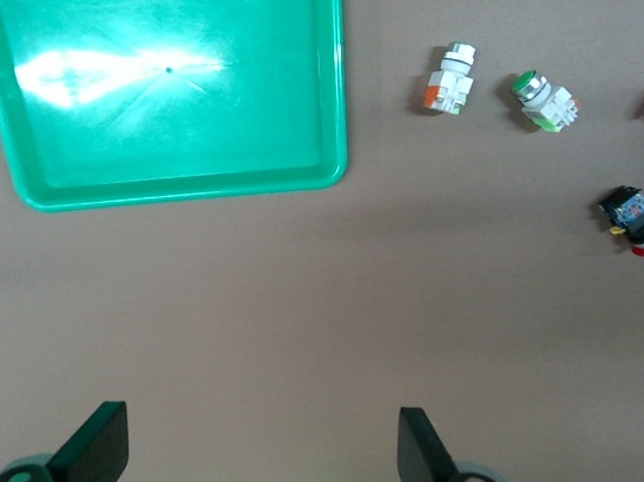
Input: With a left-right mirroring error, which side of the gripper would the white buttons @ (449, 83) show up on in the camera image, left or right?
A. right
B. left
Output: B
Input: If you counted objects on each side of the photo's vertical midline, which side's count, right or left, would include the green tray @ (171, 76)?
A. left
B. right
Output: A
